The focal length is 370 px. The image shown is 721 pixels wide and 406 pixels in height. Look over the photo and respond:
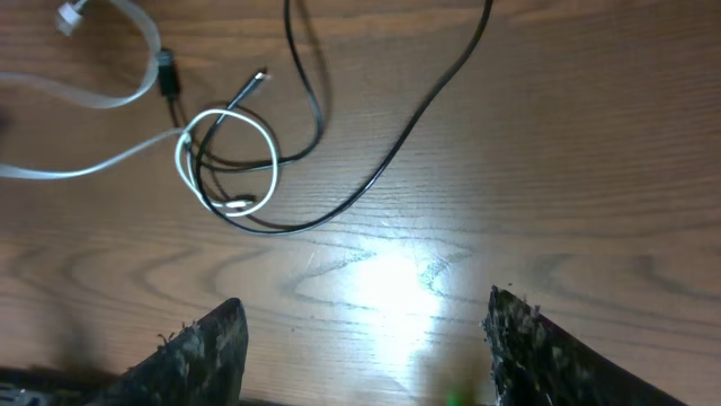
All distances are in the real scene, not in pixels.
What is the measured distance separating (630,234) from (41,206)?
0.604 m

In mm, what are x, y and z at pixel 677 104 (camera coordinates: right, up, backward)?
(221, 67, -249)

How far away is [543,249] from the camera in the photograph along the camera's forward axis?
0.987 feet

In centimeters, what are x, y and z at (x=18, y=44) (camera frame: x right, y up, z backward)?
(-34.2, 15.9, -36.8)

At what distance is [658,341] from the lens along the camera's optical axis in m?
0.300

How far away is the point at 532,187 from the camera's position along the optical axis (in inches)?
11.36

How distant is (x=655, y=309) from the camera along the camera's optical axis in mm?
293

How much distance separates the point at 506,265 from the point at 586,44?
17.8 centimetres

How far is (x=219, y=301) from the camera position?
1.325ft

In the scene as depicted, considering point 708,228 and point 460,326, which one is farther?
point 460,326

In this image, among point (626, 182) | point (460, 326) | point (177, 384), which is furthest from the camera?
point (460, 326)

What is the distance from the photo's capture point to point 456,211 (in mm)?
309

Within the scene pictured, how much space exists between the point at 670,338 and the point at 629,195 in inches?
5.12

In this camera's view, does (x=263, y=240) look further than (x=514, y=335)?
Yes

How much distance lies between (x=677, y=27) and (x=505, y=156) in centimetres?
13.1

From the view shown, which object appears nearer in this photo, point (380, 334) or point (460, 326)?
point (460, 326)

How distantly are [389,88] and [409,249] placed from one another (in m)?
0.140

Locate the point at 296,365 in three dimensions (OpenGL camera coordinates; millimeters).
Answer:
(-67, -183, -405)

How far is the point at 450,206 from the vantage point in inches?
12.18

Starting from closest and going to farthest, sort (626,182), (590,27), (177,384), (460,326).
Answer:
1. (177,384)
2. (590,27)
3. (626,182)
4. (460,326)

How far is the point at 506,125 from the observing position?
280 mm

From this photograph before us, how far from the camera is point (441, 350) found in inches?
13.89

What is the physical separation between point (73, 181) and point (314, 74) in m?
0.309
